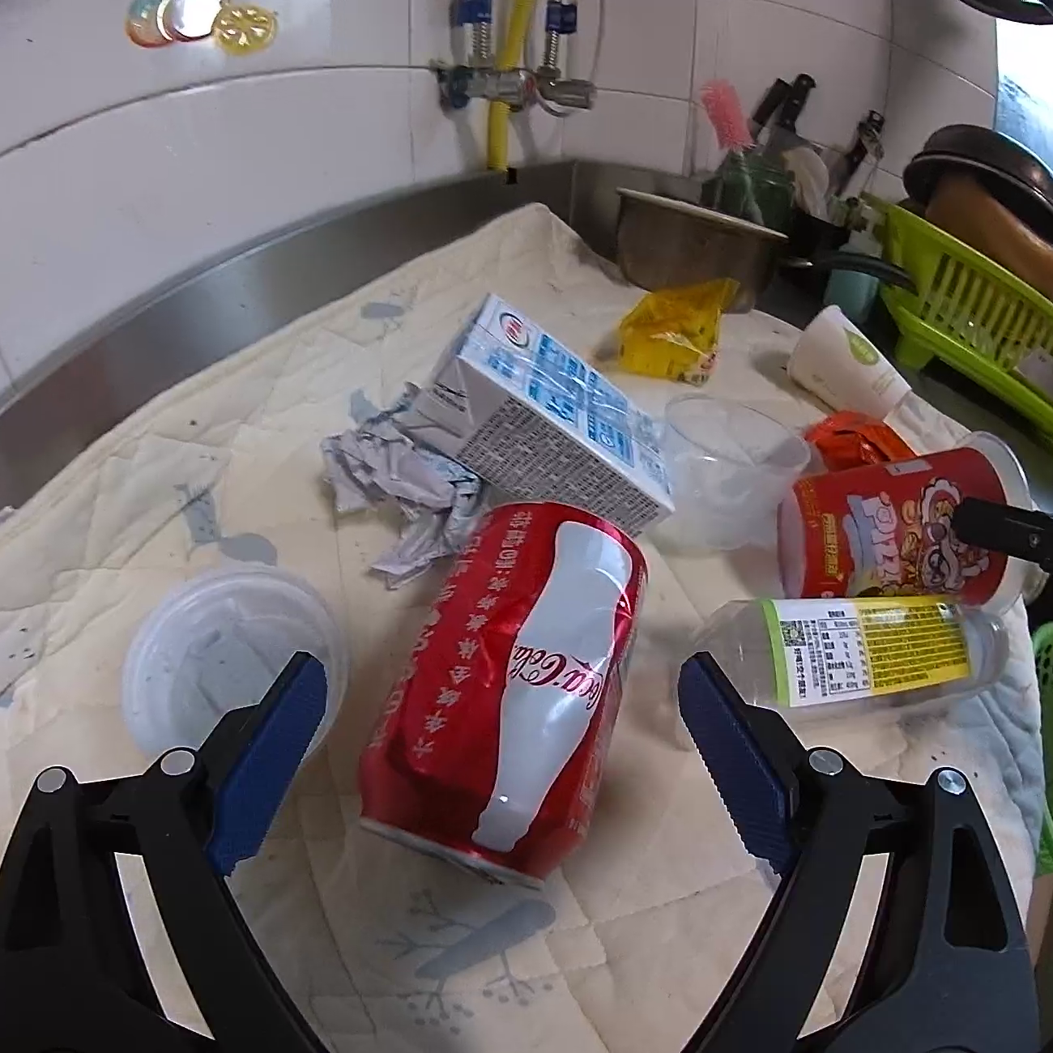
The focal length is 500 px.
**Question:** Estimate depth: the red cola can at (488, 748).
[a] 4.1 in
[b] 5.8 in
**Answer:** [a]

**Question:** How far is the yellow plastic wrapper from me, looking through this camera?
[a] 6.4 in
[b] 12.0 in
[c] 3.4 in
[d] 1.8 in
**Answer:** [b]

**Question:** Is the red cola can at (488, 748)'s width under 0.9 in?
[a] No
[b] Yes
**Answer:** [a]

